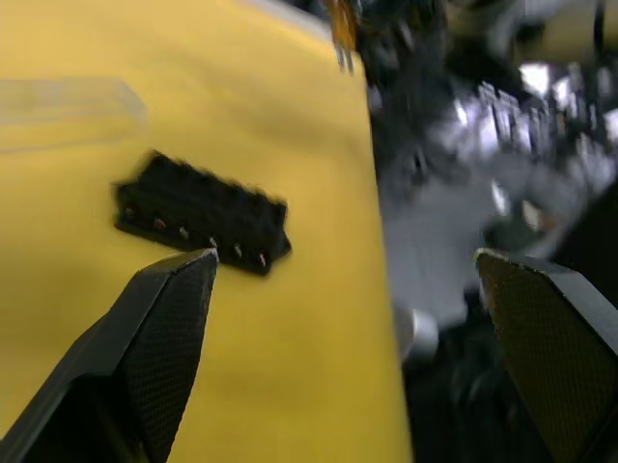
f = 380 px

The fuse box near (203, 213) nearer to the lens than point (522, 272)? no
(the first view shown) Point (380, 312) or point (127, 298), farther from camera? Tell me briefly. Looks like point (380, 312).
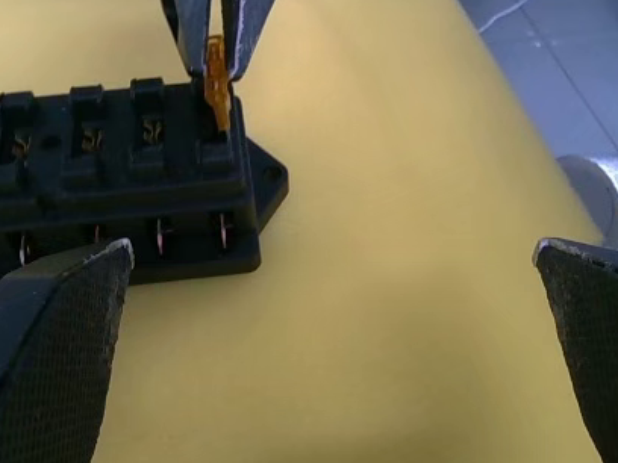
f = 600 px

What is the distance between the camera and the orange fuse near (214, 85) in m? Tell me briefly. 0.127 m, roughly.
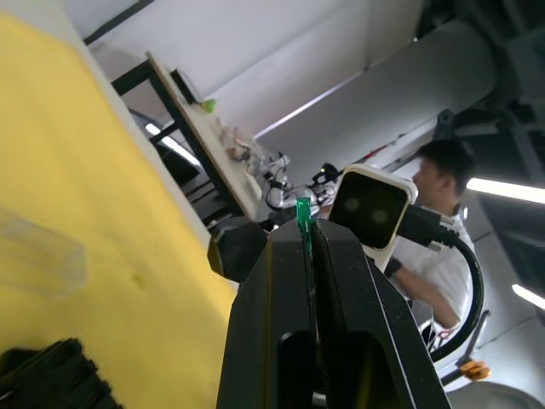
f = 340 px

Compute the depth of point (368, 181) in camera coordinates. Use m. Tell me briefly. Looks like 0.207 m.
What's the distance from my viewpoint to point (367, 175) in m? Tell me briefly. Looks like 0.206 m.
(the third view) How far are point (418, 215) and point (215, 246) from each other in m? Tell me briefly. Somewhere around 0.120 m.
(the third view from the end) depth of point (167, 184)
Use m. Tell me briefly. Maybe 0.211 m.
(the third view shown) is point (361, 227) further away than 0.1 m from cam yes
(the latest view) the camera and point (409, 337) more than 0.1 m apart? no
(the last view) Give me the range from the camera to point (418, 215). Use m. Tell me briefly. About 0.200 m from the camera.
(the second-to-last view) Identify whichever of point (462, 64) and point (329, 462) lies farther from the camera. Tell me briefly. Point (462, 64), by depth.
